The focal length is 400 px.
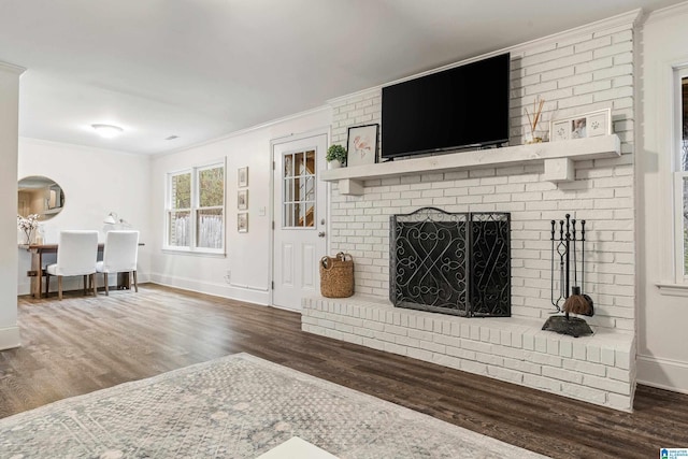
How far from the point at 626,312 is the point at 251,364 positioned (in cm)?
257

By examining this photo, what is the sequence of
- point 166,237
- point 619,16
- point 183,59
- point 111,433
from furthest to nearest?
point 166,237 > point 183,59 > point 619,16 > point 111,433

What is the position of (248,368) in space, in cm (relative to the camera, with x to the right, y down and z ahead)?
(-67, 98, 281)

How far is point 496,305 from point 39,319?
4.74 m

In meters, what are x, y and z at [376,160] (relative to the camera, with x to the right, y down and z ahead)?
(0.32, -0.68, 3.94)

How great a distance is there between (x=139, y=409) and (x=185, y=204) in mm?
5263

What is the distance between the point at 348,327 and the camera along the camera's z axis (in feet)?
11.7

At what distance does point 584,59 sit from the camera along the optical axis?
2.81 meters

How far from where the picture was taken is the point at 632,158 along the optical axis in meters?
2.61

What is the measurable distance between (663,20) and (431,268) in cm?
228

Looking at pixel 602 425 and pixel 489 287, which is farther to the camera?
pixel 489 287

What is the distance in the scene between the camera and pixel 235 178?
5852 mm

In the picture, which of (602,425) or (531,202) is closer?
(602,425)

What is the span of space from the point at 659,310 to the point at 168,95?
462 centimetres

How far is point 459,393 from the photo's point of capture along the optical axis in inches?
96.2

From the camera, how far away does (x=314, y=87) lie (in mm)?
3961

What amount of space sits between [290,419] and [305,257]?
9.32 ft

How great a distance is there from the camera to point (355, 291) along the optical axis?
13.3ft

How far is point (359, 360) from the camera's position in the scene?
305cm

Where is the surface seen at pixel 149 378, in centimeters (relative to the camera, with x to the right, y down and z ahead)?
(-127, 98, 261)

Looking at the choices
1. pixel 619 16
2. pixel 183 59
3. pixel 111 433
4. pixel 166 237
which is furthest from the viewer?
pixel 166 237

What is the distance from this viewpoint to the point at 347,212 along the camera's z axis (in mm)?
4203

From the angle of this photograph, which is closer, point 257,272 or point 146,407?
point 146,407
